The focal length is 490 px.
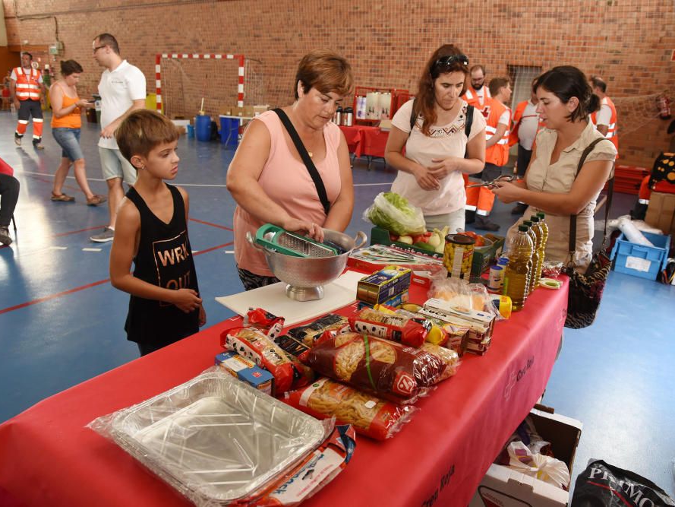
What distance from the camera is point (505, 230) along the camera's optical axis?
21.0 ft

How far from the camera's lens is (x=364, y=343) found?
3.98 feet

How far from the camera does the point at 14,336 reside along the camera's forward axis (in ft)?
10.7

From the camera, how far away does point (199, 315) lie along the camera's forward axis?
2.27 m

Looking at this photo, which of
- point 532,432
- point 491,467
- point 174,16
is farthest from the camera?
point 174,16

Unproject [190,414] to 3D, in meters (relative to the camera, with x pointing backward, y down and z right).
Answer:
(-1.08, 0.35, -0.32)

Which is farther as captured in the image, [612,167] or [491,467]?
[612,167]

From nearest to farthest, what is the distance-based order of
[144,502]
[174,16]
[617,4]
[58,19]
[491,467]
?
[144,502] → [491,467] → [617,4] → [174,16] → [58,19]

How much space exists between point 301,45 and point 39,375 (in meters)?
11.9

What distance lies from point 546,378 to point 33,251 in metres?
4.77

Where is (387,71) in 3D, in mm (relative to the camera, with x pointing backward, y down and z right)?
(-11697, -4398, 1213)

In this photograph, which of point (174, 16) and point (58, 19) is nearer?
point (174, 16)

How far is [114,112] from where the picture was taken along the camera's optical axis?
15.9 ft

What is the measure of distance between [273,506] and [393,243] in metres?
1.63

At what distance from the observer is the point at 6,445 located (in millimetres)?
1077

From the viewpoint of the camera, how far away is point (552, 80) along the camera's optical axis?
2243 mm

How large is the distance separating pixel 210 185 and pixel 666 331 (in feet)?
21.0

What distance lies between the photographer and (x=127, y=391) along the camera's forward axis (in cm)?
121

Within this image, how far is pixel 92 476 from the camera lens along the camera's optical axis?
0.94 metres

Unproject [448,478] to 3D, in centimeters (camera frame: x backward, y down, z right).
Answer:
(-113, 52, 26)

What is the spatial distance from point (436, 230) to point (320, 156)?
0.73 meters

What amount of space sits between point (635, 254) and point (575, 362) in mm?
2437

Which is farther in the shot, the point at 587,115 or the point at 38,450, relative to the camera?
the point at 587,115
